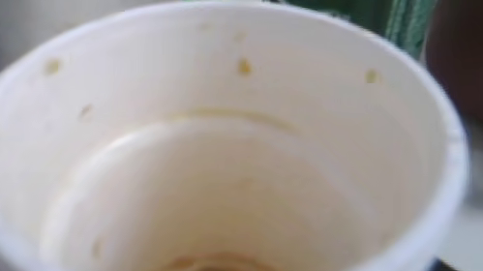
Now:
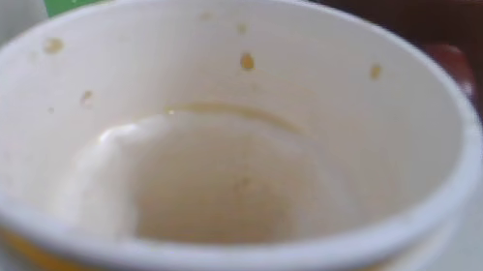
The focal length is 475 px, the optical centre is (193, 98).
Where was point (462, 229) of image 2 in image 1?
out of view
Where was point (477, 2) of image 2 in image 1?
out of view
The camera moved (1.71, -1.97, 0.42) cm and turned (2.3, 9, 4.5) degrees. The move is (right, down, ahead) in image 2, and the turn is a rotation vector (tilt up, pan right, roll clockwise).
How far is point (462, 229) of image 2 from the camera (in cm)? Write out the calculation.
In image 1: out of view, so can't triangulate
Depth by eye ≈ 17.7 cm
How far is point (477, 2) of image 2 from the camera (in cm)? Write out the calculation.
In image 1: out of view, so can't triangulate
Depth by eye ≈ 15.2 cm
